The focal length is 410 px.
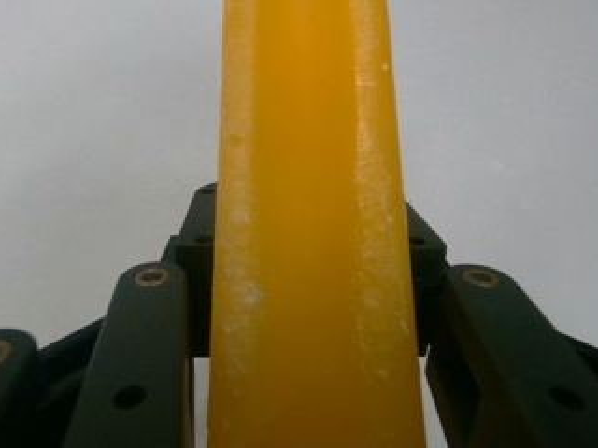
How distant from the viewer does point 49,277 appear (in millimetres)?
155

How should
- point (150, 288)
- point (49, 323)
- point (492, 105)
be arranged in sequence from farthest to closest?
1. point (492, 105)
2. point (49, 323)
3. point (150, 288)

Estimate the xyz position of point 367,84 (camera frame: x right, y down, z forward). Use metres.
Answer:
(0.014, -0.028, 0.083)

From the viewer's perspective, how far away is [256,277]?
72 mm

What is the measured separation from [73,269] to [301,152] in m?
0.13

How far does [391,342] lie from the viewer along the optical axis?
70 millimetres

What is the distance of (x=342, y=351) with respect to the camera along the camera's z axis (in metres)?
0.07

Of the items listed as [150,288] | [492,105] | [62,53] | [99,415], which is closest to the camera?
[99,415]

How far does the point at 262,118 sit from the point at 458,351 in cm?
5.6

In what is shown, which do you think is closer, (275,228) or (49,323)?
(275,228)

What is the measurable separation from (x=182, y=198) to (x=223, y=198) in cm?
10.3

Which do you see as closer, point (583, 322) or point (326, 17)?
point (326, 17)

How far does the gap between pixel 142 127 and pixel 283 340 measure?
145mm

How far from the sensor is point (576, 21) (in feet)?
0.78

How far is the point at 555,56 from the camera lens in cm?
23.0

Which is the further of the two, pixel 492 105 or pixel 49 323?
pixel 492 105

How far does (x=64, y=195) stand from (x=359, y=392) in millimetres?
153

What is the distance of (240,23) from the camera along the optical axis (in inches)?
3.34

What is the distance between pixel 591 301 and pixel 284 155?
0.19 metres

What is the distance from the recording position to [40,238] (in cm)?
15.8

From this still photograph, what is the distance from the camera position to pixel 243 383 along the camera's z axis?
0.07 metres

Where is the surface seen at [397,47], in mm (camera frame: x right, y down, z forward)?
(51, -92, 214)

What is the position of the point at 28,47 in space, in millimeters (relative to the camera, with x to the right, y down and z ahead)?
(-129, -84, 181)
